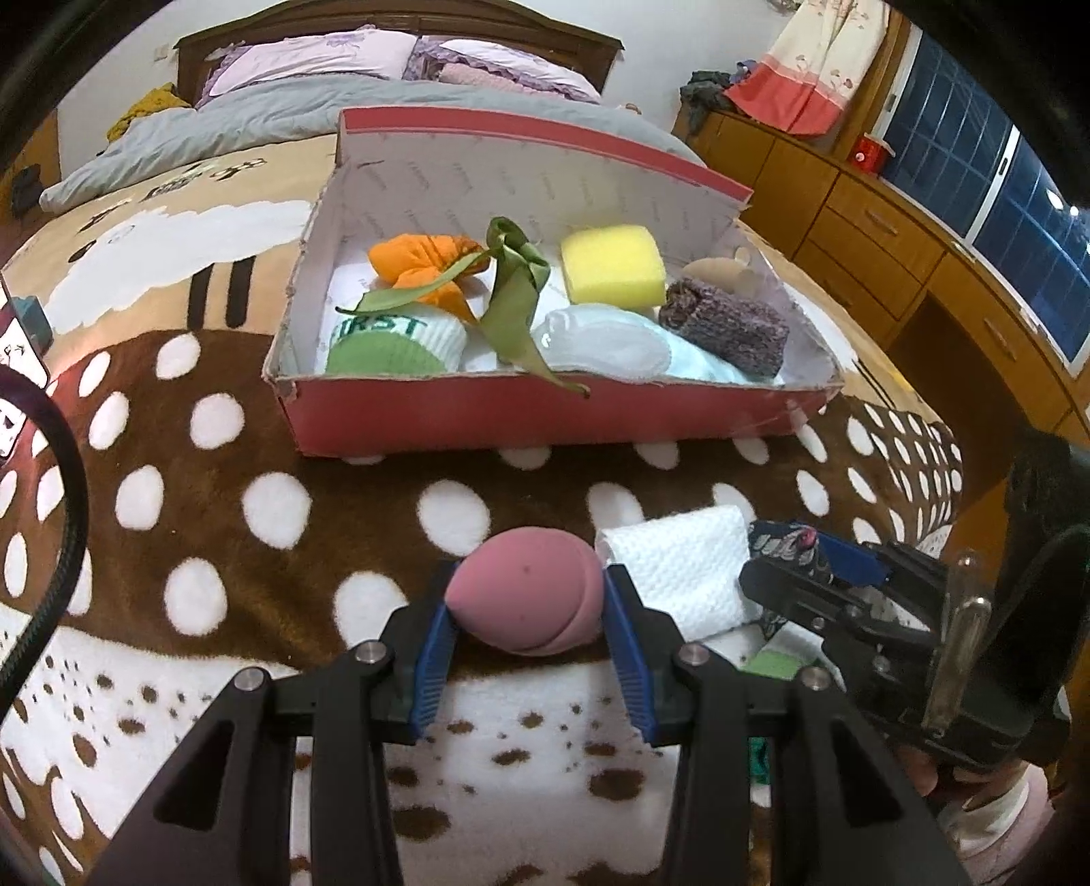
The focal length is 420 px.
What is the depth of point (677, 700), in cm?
6.7
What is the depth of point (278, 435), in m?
0.14
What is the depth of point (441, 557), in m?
0.14
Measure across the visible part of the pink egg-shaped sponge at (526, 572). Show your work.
Real size ≈ 3.5 cm
Opposite edges: (519, 655), (530, 527)
Size in pixels = √((530 − 519)² + (655 − 527)²) = 128 px
